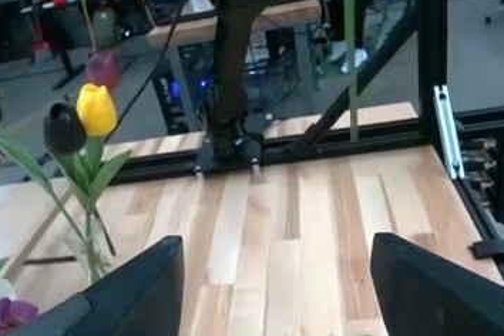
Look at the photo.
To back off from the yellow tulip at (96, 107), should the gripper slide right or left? right
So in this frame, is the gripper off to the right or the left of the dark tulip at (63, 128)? right
